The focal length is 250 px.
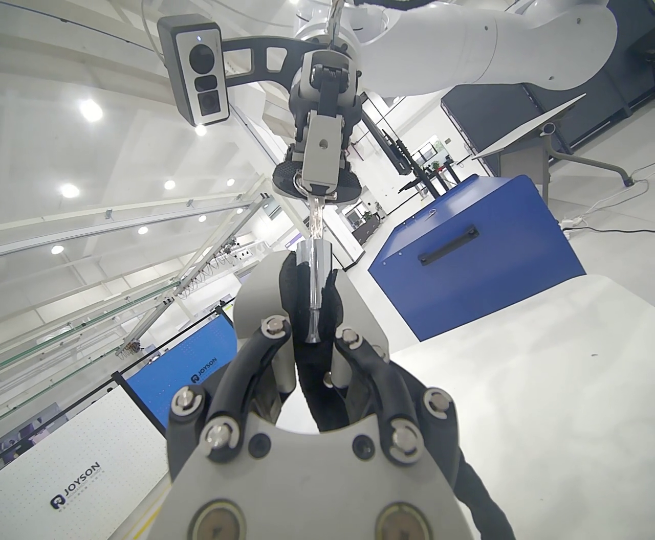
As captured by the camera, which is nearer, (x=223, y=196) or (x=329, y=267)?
(x=329, y=267)

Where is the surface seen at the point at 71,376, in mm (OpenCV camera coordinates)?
(-4505, 1890, 4238)

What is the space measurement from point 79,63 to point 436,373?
15.076 ft

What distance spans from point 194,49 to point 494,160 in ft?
10.835

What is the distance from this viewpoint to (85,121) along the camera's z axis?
316.0 cm

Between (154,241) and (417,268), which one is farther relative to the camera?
(154,241)

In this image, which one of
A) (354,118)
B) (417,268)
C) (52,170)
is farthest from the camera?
(52,170)

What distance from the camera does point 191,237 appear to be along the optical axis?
21.128ft

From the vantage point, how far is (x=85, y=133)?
10.771 feet

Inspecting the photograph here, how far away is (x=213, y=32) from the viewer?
153 millimetres

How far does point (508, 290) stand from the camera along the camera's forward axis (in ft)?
1.807

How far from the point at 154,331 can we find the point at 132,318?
592 millimetres

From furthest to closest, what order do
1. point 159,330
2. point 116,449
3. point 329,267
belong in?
point 159,330 → point 116,449 → point 329,267

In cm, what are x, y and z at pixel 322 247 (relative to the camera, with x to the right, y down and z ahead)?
(0.5, -1.4, 12.6)

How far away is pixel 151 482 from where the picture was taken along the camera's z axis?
82.44 inches

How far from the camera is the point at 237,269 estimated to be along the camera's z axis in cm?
708.8

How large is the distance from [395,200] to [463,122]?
4131 mm

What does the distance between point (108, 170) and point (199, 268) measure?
3100 millimetres

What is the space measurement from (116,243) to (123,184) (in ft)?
4.171

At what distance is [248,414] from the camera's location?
67 mm

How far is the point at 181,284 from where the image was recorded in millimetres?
6481

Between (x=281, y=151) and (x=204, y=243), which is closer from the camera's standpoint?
(x=281, y=151)

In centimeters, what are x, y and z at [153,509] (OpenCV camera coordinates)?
(-139.3, 204.7, 193.8)
